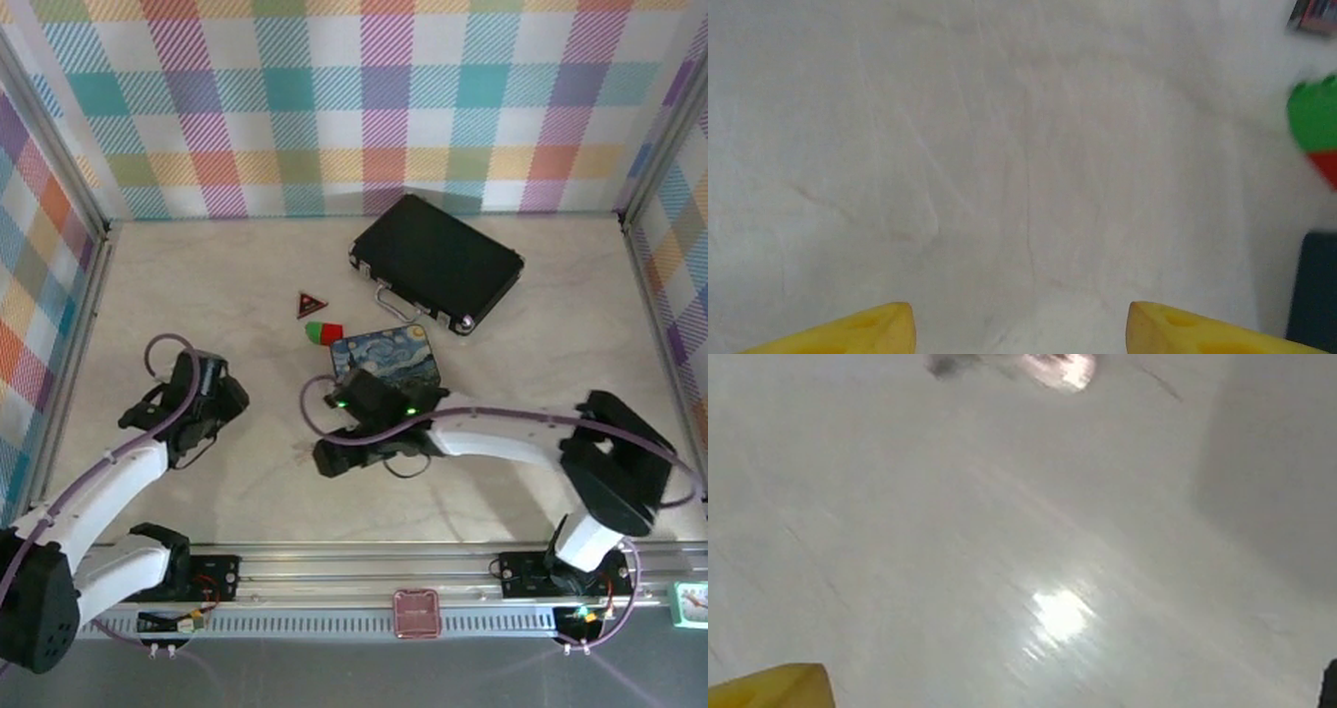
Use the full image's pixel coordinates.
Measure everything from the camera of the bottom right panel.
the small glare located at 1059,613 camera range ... 0.160 metres
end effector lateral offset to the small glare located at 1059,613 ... 0.003 metres to the left
